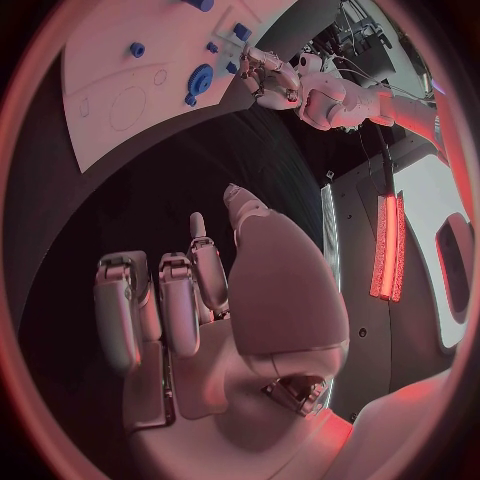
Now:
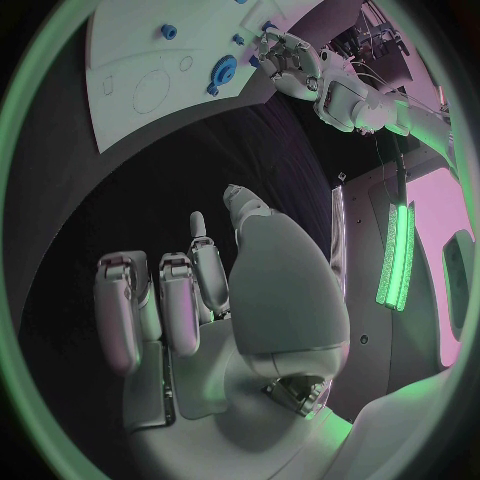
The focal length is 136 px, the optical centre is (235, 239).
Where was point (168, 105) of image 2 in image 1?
[146, 119]
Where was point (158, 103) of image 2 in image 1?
[135, 119]
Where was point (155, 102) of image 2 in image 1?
[132, 118]
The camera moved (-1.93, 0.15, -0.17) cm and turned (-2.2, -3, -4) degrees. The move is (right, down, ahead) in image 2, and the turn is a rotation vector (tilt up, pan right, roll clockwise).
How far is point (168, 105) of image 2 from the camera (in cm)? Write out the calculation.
Same point in image 1: (146, 119)
Lens distortion: too large to triangulate
Depth: about 18.0 cm
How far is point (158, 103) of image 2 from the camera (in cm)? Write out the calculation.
Same point in image 1: (135, 119)
Lens distortion: too large to triangulate
Depth: about 15.8 cm
